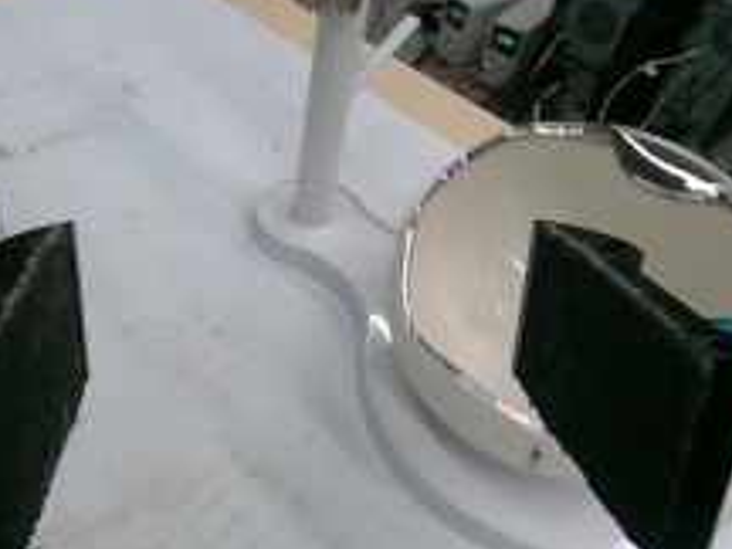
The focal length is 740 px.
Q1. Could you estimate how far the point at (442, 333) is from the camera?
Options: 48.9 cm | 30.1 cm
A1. 30.1 cm

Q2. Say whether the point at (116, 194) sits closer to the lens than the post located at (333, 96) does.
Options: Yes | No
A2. No

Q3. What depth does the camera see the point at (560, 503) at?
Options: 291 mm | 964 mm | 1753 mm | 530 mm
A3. 291 mm

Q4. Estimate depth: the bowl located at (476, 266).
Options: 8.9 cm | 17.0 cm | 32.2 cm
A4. 32.2 cm

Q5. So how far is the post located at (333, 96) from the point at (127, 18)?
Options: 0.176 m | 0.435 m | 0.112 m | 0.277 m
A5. 0.277 m

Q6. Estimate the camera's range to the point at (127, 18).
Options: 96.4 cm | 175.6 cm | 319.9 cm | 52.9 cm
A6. 52.9 cm

